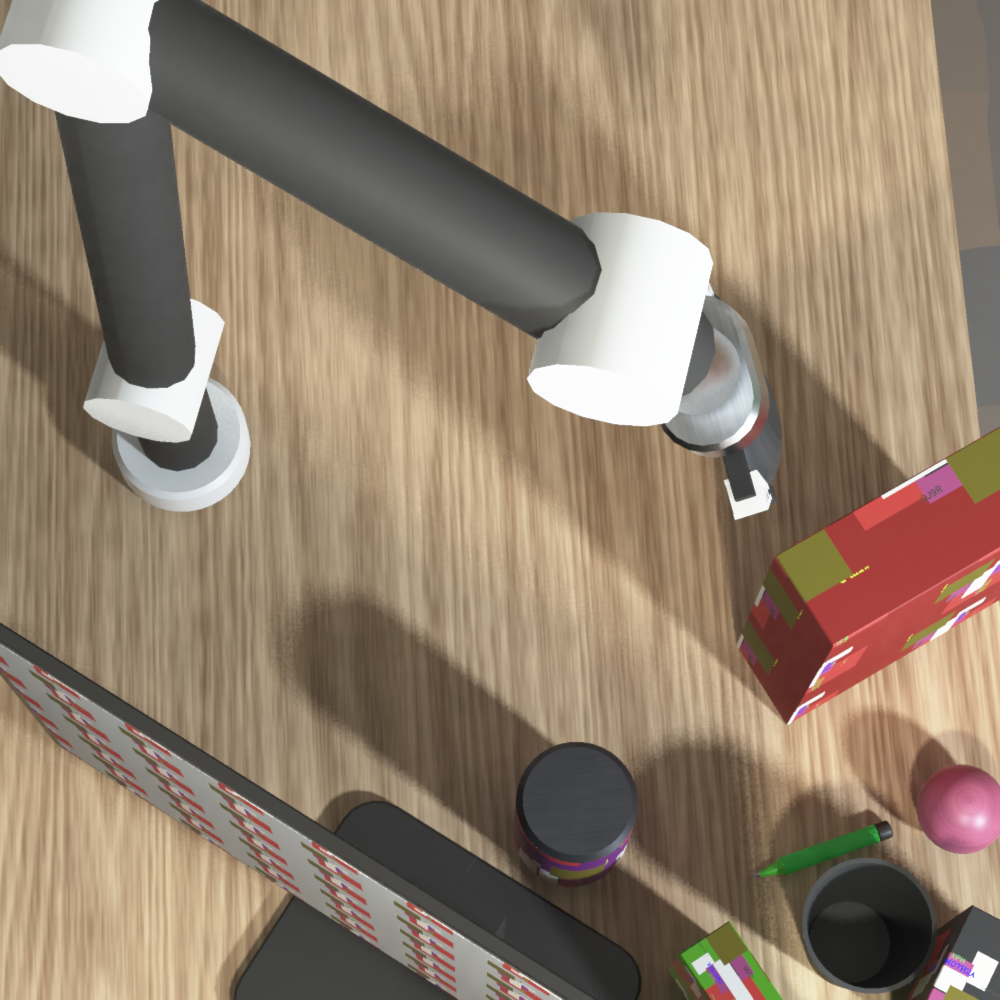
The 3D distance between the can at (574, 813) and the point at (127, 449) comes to 0.39m.
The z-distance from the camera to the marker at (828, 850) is 1.60m.
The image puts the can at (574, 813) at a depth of 1.51m.
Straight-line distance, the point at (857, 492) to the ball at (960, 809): 0.24m.
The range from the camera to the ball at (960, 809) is 1.57m.
